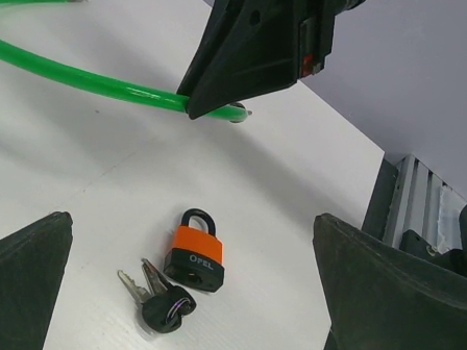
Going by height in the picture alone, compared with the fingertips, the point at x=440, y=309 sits lower.
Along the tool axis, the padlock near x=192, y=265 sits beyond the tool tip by 5.9 cm.
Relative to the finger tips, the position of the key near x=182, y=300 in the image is lower.
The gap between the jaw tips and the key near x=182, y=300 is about 15.3 cm.
